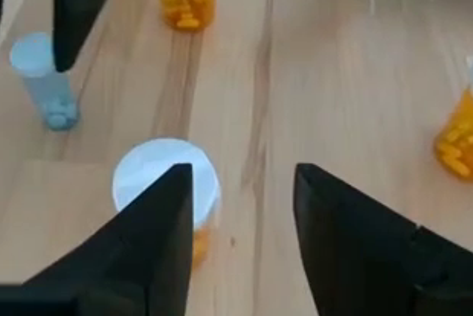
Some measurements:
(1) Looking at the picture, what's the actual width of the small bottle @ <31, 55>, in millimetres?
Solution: My estimate is 22mm.
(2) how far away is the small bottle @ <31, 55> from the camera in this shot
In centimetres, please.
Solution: Its depth is about 26.0cm.
